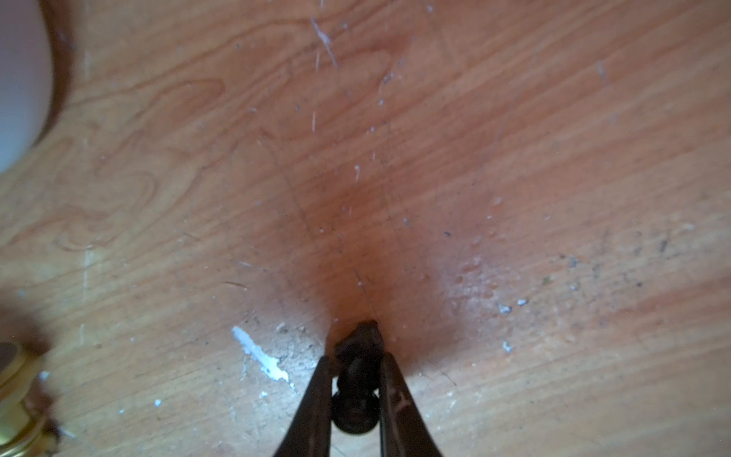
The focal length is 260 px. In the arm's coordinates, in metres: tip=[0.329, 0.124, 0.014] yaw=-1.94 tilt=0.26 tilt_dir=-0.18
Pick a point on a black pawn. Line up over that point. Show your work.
Black pawn: at (353, 413)
Spot straight below the gripper: (359, 369)
Gap right in the picture ≈ -0.002 m
Gap up in the picture ≈ -0.007 m
Picture right, in the arm's axes = (cos(yaw), sin(yaw)) = (cos(-1.94), sin(-1.94)) = (-0.361, -0.933)
Picture up, in the arm's axes = (-sin(yaw), cos(yaw)) = (0.933, -0.361)
Move = gap right · picture right + gap up · picture up = -0.002 · (-0.361, -0.933) + (-0.007) · (0.933, -0.361) = (-0.006, 0.004) m
Target = tip + move = (0.329, 0.124) + (-0.006, 0.004) = (0.323, 0.128) m
Length of the move = √((-0.006)² + 0.004²) = 0.007 m
Lined up before the move (within 0.02 m)? 0.007 < 0.02, so yes
